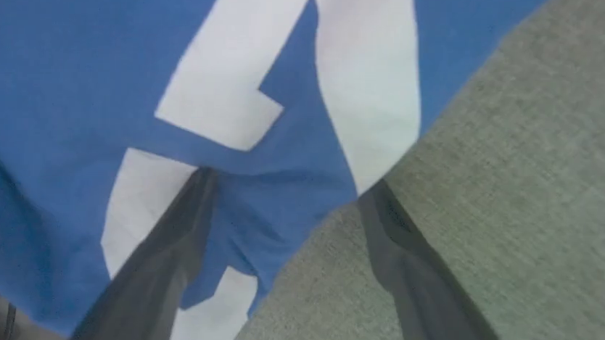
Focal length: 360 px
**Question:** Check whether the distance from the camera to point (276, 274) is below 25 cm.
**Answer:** yes

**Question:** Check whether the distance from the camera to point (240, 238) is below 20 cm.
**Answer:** yes

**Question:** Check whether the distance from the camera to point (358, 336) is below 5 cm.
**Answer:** no

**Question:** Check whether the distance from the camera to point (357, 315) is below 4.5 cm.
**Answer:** no

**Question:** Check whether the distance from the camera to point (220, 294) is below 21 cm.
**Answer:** yes

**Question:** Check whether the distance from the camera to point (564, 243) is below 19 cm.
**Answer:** yes

